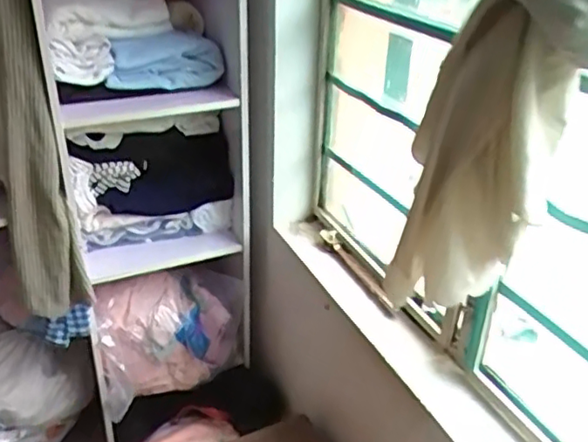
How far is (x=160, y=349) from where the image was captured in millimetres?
1503

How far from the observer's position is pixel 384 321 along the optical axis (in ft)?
3.773

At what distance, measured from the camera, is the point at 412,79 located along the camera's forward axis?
1.332 m

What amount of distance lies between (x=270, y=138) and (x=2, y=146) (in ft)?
1.799

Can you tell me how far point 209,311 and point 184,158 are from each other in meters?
0.385

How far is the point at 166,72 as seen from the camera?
1.340 meters

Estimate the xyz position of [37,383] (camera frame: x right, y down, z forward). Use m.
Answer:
(-0.623, 0.396, 1.493)

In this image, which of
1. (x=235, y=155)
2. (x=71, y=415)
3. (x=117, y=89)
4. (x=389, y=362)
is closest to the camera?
(x=389, y=362)

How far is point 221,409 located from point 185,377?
0.123 metres

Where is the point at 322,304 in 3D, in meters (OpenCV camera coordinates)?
(0.059, 0.172, 1.270)

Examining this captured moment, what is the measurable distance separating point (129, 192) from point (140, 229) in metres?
0.097

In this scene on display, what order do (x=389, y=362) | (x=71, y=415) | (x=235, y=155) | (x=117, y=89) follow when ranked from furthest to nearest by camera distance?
1. (x=71, y=415)
2. (x=235, y=155)
3. (x=117, y=89)
4. (x=389, y=362)

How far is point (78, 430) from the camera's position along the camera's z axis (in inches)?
65.90

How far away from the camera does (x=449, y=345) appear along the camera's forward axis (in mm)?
1077

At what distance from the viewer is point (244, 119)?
137.9 cm

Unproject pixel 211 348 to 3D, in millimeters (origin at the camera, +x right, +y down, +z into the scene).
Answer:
(-204, 314, 1520)

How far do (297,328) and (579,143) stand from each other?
83.0cm

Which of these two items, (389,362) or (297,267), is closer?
(389,362)

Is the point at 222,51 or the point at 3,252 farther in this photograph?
the point at 3,252

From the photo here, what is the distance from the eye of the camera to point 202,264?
1541 mm

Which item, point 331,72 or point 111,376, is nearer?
point 331,72

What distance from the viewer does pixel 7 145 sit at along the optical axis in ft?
3.890

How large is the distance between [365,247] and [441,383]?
348mm
